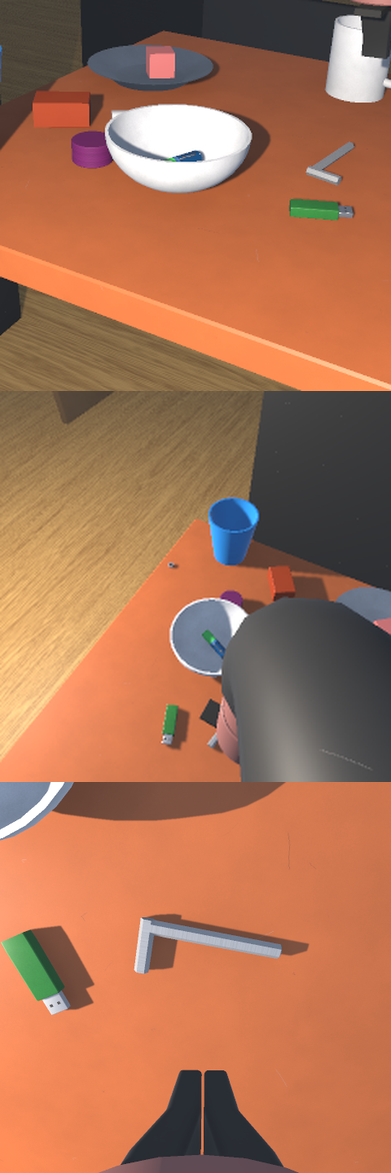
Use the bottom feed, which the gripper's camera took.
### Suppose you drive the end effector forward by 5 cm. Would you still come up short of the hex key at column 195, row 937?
yes

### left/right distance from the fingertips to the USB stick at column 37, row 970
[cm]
9.9 cm left

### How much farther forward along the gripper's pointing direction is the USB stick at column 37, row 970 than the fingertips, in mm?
roughly 103 mm

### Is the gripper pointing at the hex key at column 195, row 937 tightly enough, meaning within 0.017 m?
no

